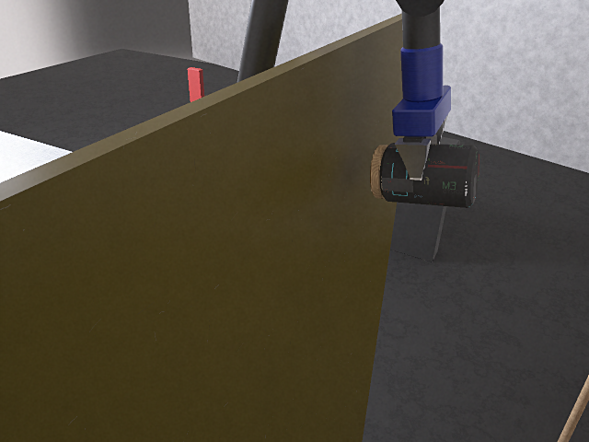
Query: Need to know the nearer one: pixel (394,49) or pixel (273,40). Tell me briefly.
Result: In the comparison between pixel (394,49) and pixel (273,40), the closer to the camera is pixel (273,40).
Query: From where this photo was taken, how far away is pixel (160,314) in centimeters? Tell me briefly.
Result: The estimated depth of pixel (160,314) from the camera is 42.7 cm.
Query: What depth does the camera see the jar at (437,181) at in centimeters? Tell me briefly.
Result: The jar at (437,181) is at a depth of 68.1 cm.
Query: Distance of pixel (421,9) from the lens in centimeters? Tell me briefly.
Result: The z-distance from the camera to pixel (421,9) is 59.4 cm.
